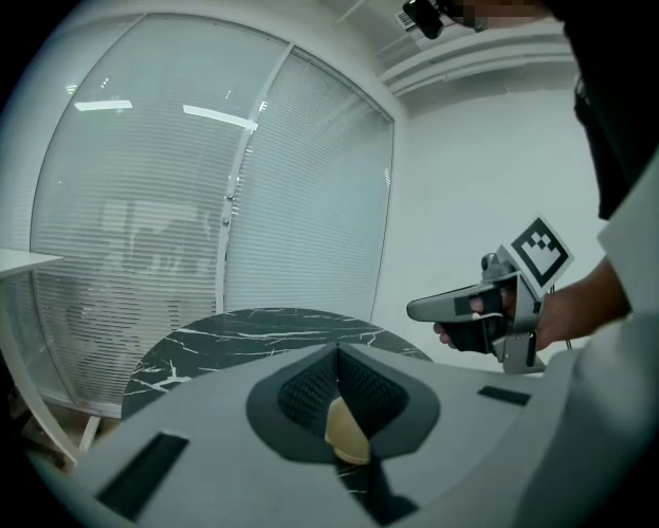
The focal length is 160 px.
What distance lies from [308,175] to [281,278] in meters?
0.577

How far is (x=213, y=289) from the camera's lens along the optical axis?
0.601 meters

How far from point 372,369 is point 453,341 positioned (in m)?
0.168

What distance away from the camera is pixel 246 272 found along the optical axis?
691 millimetres

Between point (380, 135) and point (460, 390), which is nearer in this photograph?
point (460, 390)

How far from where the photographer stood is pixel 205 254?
573 millimetres

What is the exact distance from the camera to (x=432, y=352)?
918 millimetres

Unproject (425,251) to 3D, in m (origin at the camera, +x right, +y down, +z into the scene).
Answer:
(0.695, -0.092, 1.044)

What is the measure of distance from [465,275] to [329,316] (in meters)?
0.913

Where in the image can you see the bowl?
[346,432]

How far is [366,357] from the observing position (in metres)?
0.085

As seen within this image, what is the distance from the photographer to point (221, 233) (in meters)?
0.591

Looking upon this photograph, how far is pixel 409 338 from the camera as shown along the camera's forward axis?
1044 mm

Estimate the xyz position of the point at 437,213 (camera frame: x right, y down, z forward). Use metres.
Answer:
(0.792, -0.375, 1.008)

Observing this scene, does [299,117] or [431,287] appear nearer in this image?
[299,117]

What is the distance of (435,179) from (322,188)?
928 millimetres

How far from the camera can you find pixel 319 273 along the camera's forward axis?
36.51 inches

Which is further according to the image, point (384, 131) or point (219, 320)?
point (384, 131)
